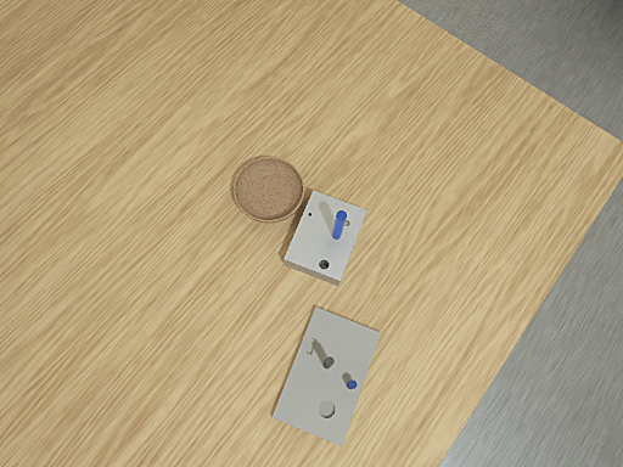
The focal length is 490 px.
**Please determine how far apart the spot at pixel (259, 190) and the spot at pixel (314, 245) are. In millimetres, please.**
114

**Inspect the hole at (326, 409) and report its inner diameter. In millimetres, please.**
20

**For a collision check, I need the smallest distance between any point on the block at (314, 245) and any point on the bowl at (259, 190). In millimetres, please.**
8

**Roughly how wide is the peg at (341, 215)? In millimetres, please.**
12

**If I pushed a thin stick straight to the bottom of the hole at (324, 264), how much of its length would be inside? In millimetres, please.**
25

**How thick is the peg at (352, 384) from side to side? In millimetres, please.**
10

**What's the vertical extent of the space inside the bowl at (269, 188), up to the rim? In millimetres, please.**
20

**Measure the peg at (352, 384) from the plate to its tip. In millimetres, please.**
22

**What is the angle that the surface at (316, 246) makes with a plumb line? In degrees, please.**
90

